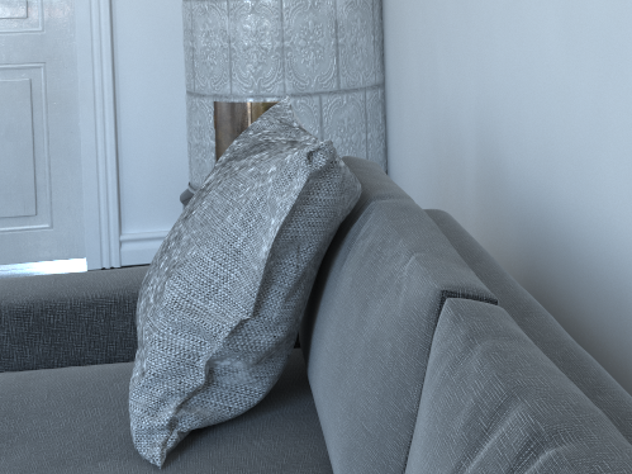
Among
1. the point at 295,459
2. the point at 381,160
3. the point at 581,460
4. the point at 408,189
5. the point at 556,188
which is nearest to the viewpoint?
the point at 581,460

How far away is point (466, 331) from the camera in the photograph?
3.85 feet

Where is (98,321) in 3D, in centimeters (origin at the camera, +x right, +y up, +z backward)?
(-41, -15, -223)

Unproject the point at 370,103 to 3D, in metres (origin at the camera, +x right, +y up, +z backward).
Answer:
(0.18, 0.44, -3.77)

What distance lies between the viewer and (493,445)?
985 millimetres

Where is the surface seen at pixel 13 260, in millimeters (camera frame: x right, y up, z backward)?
(-1121, -70, -4418)

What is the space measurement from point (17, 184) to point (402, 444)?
129 inches

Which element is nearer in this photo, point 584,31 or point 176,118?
point 584,31

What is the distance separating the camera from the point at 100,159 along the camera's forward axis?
428 cm

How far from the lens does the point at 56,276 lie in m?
2.36

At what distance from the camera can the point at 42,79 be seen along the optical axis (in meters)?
4.27

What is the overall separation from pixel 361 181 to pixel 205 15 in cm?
186

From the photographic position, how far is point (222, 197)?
5.96ft

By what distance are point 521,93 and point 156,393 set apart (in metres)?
0.88

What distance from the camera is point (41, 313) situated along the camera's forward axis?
2.22 meters

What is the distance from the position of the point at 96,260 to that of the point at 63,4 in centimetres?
96

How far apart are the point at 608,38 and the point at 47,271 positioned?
312 centimetres

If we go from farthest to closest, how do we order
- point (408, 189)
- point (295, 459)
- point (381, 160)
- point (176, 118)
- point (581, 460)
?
point (176, 118), point (381, 160), point (408, 189), point (295, 459), point (581, 460)

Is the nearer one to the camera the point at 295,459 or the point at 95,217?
the point at 295,459

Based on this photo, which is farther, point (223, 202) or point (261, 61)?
point (261, 61)

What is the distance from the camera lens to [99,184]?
4.30 metres

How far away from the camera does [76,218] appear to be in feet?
14.5

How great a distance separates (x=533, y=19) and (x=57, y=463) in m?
1.07
